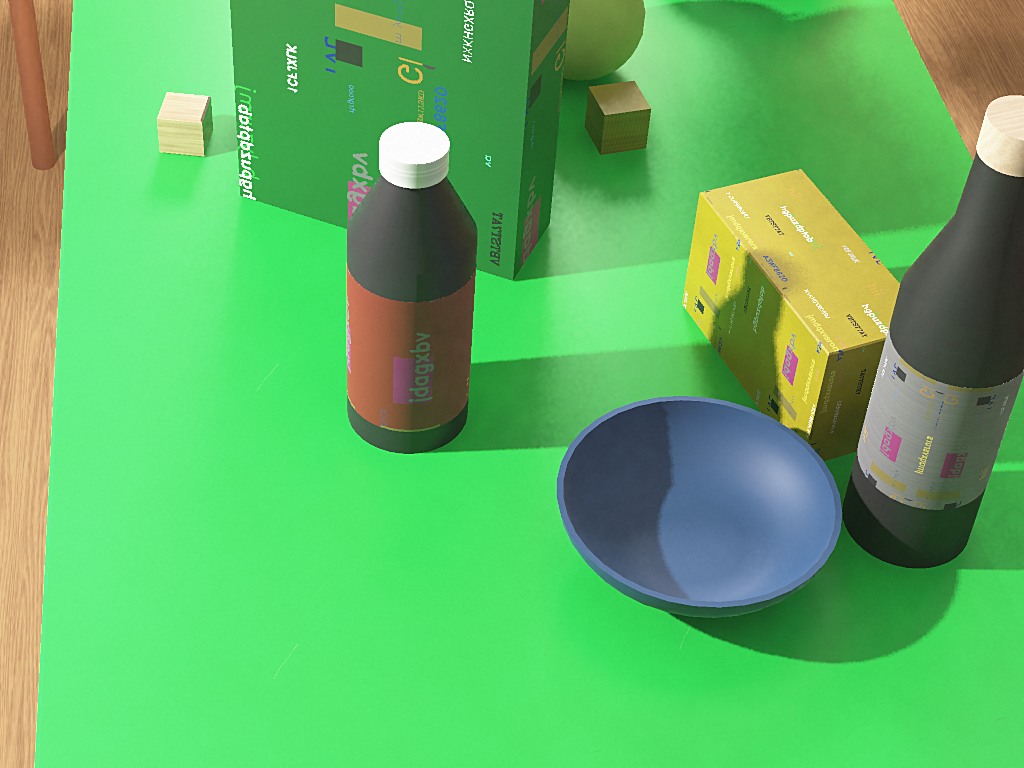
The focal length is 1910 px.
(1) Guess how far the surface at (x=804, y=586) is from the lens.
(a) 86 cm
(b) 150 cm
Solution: a
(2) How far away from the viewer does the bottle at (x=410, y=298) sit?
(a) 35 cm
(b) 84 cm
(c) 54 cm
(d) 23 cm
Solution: b
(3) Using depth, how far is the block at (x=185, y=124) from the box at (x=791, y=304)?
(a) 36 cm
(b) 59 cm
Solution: a
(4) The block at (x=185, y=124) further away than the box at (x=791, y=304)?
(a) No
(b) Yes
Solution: b
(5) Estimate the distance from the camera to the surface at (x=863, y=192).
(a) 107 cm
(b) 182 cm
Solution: a
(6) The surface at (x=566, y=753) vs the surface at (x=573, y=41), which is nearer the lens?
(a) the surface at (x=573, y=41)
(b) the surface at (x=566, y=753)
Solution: b
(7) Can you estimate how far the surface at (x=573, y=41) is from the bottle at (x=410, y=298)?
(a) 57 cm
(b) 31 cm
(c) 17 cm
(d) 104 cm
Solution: b
